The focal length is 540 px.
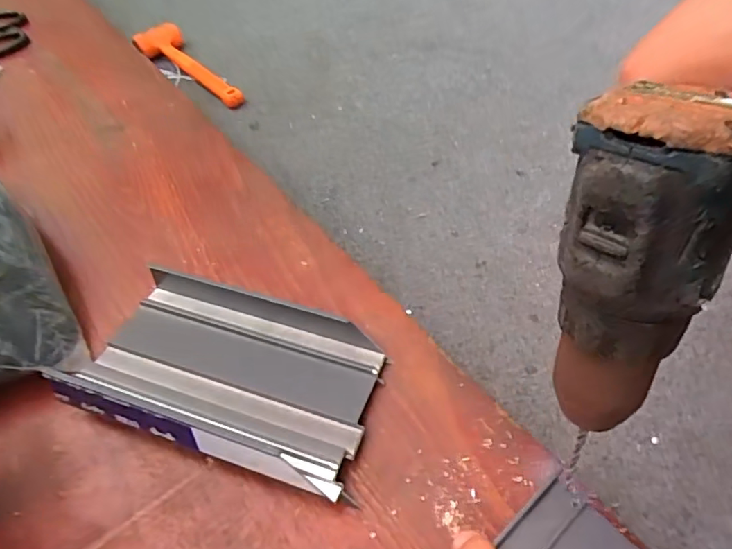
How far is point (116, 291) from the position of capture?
0.411m

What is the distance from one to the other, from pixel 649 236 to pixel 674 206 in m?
0.011

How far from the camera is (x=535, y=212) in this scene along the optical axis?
67.8cm

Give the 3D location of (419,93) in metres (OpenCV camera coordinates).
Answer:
(0.086, -0.289, 0.854)

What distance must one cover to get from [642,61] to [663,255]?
3.33 inches

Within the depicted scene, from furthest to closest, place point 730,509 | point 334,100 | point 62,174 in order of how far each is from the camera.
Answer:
point 334,100, point 62,174, point 730,509

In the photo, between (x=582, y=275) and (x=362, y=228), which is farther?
(x=362, y=228)

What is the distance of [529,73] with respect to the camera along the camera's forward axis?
34.74 inches

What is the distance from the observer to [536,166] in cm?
73.5

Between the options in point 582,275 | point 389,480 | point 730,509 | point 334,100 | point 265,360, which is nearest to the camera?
point 582,275

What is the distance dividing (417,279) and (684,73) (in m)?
0.427

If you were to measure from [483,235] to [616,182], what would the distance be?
486 millimetres

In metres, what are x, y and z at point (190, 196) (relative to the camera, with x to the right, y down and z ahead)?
(-0.154, -0.069, 0.472)

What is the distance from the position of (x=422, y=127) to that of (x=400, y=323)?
1.617ft

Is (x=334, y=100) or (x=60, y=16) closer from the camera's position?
(x=60, y=16)

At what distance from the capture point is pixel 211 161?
19.40 inches

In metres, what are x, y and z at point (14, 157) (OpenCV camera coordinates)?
(-0.345, -0.115, 0.526)

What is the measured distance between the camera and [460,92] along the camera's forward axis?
860mm

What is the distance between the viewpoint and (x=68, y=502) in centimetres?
31.3

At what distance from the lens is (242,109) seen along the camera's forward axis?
835 millimetres

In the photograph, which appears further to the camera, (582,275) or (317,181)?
(317,181)

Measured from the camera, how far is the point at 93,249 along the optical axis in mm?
440

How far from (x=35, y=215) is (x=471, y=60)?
2.343 ft
